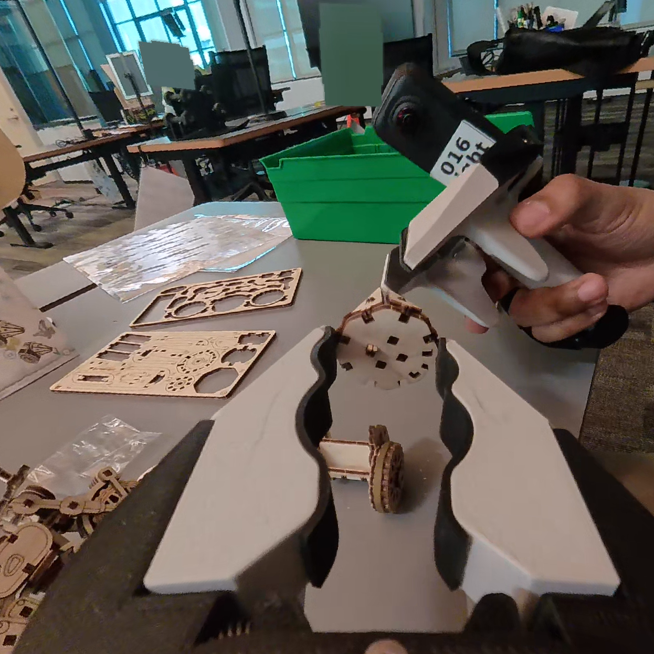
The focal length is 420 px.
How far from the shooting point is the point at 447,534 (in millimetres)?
69

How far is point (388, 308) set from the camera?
0.437ft

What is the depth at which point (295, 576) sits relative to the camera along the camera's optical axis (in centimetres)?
6.6

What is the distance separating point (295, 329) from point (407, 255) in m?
0.241

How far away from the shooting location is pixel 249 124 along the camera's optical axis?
8.817ft

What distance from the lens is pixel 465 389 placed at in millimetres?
100

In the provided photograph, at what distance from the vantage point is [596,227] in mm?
212

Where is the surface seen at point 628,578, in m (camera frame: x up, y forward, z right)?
(-0.038, 0.053, 0.045)

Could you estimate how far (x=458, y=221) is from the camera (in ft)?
0.547

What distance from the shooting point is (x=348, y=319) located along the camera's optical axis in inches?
5.45

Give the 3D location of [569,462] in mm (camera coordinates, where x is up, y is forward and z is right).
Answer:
(-27, 75, 48)

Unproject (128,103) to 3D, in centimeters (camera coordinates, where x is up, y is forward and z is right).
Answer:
(198.5, 450.6, -172.7)

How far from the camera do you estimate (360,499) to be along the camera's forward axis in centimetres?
21.2
